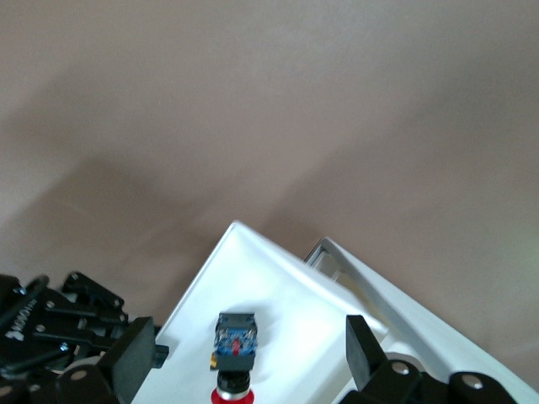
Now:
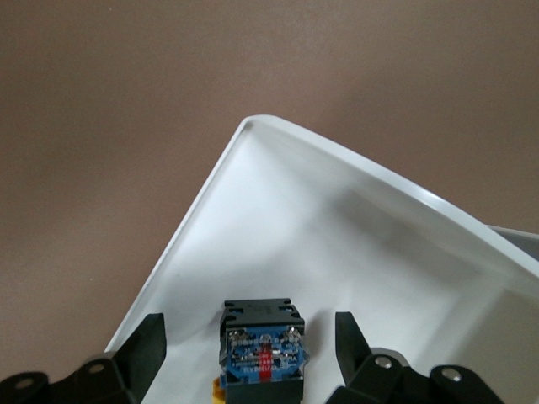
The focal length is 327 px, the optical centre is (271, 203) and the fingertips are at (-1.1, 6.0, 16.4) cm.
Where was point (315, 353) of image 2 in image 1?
[262, 344]
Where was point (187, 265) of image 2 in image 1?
[200, 295]
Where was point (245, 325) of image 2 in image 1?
[227, 327]
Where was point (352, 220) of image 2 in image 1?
[282, 279]
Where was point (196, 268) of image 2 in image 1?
[204, 297]
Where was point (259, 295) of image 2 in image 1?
[238, 310]
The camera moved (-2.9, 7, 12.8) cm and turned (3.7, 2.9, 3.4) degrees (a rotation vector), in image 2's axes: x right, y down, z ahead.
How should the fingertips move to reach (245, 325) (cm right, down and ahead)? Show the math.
Match in image 1: (227, 327)
Lens distortion: small, but the parallax is too slight for a reliable depth
Depth ≈ 12.9 cm
Right of the camera = (x - centre x) × depth / focal length = (245 - 271) × 12.9 / 327 = -1.0 cm
Down from the camera = (y - centre y) × depth / focal length = (325 - 203) × 12.9 / 327 = 4.8 cm
From the fingertips = (right, down, depth) - fingertips = (-1.0, 4.8, 12.9) - (-1.1, 6.0, 16.4) = (0.1, -1.2, -3.5) cm
Between the fingers? maybe
